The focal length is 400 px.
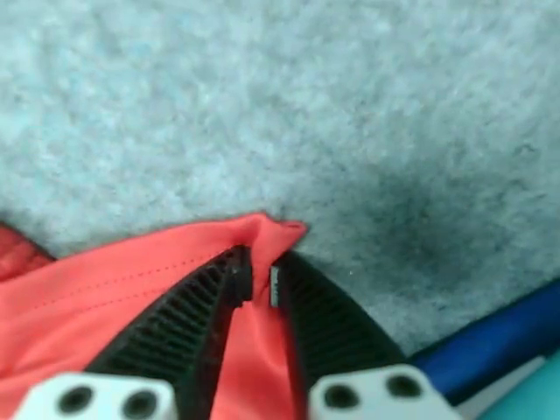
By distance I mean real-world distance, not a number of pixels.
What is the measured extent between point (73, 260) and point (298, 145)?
82 mm

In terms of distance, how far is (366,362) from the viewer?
8.6 centimetres

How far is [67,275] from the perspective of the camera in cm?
12.9

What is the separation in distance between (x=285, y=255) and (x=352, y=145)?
0.132 ft

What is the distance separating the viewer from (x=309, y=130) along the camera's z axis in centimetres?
10.0

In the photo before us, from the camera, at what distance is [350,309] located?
102 mm

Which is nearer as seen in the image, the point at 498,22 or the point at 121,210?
the point at 498,22

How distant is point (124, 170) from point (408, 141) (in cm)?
7.7

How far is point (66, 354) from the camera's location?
14.2 centimetres

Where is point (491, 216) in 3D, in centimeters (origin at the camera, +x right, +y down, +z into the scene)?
(5.9, 0.3, 10.9)

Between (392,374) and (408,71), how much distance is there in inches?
2.57

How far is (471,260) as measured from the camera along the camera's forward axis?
0.385 ft

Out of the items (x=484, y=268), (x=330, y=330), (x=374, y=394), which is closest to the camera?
(x=374, y=394)

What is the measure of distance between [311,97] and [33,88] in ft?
0.229

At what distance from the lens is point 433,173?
0.104 metres

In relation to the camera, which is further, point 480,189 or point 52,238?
point 52,238

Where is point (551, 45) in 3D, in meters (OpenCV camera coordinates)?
(0.059, -0.034, 0.084)

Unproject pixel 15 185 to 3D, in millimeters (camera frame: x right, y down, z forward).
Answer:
(-77, -6, 118)

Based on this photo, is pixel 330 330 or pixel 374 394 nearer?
pixel 374 394

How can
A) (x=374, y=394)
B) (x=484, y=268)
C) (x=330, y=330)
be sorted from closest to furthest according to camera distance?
1. (x=374, y=394)
2. (x=330, y=330)
3. (x=484, y=268)

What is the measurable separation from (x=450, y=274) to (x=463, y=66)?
62mm

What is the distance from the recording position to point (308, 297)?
107 mm

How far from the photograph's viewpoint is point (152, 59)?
0.094 meters
